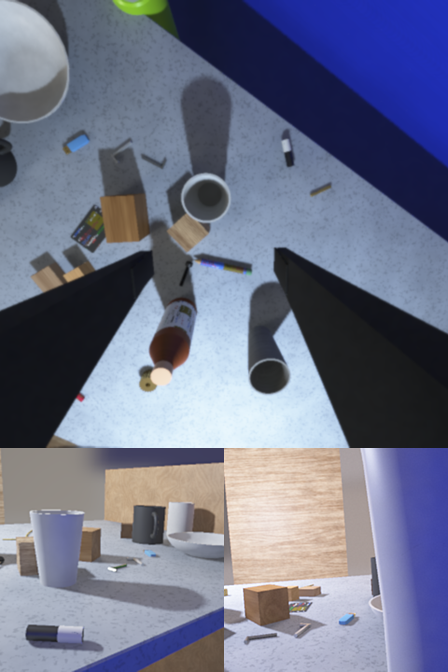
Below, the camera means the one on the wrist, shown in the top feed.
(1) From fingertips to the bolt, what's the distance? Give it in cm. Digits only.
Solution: 32.1
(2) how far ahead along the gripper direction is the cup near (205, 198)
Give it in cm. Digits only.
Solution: 29.1
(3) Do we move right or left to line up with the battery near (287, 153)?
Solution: right
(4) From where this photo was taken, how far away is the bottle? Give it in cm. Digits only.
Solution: 35.4
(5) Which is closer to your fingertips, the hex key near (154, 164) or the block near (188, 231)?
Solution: block
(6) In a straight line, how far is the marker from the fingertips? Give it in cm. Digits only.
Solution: 30.7
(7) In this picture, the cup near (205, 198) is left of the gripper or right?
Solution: left
